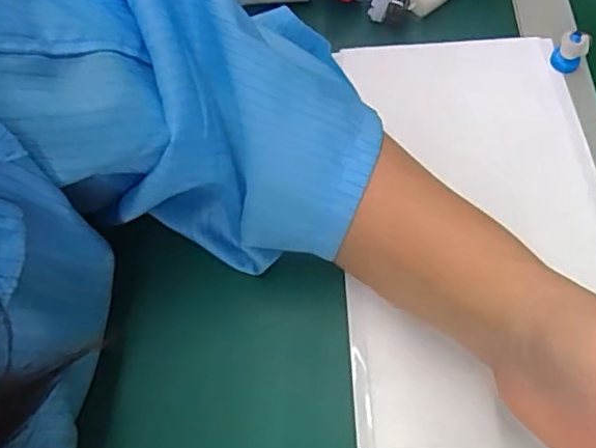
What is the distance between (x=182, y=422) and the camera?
35.7cm

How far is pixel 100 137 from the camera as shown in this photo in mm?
236

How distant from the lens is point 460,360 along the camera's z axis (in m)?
0.291

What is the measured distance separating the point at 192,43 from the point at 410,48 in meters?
0.177

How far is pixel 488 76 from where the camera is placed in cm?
37.2

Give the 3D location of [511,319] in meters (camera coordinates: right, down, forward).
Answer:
(0.078, 0.035, 0.213)

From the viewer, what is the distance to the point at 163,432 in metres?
0.356

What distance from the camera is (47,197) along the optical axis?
0.777 ft

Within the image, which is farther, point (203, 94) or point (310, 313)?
point (310, 313)

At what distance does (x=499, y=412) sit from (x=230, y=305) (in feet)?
0.508

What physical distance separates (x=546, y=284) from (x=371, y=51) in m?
0.219

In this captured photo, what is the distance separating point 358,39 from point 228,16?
0.147m

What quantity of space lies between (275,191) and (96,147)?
0.235 ft

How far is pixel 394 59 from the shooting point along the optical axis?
0.380 meters

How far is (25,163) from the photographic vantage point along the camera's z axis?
8.85 inches

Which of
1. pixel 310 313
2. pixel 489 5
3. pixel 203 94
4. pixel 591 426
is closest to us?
pixel 591 426

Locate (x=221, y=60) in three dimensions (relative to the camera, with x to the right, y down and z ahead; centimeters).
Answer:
(-3.2, -7.0, 25.8)

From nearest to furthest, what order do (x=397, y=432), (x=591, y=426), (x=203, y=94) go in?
1. (x=591, y=426)
2. (x=203, y=94)
3. (x=397, y=432)

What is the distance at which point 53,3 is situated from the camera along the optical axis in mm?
236

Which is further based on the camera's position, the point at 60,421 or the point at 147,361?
the point at 147,361

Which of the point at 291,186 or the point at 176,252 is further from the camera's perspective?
the point at 176,252

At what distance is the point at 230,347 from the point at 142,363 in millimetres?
48

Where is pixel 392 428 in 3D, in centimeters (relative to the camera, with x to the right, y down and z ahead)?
(4.5, 9.3, 28.6)
